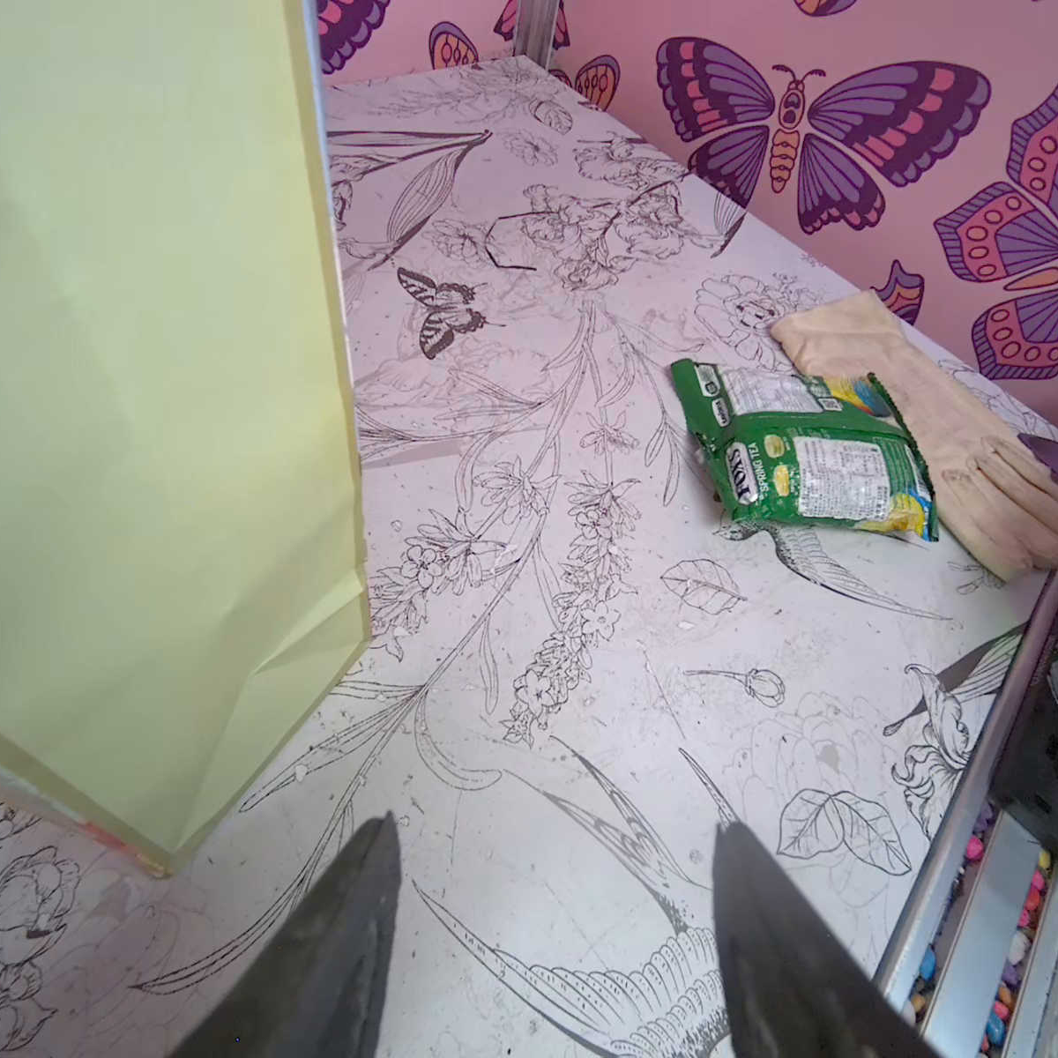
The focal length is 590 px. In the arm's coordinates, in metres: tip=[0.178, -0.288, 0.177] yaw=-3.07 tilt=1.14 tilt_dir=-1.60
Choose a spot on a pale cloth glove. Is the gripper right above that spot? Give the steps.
Pale cloth glove: pixel (1006, 509)
Spot straight below the gripper: (464, 947)
Offset right in the picture ≈ 0.350 m
Offset up in the picture ≈ 0.240 m
Picture right, in the arm's axes = (cos(yaw), sin(yaw)) = (cos(-3.07), sin(-3.07)) = (-0.997, -0.072)
Picture up, in the arm's axes = (-sin(yaw), cos(yaw)) = (0.072, -0.997)
Move = offset right × picture right + offset up × picture up = 0.350 × (-0.997, -0.072) + 0.240 × (0.072, -0.997) = (-0.332, -0.264) m
Target = tip + move = (0.178, -0.288) + (-0.332, -0.264) = (-0.154, -0.552) m
Distance to move = √((-0.332)² + (-0.264)²) = 0.424 m
Lined up (within 0.02 m)? 0.424 ≥ 0.02, so no
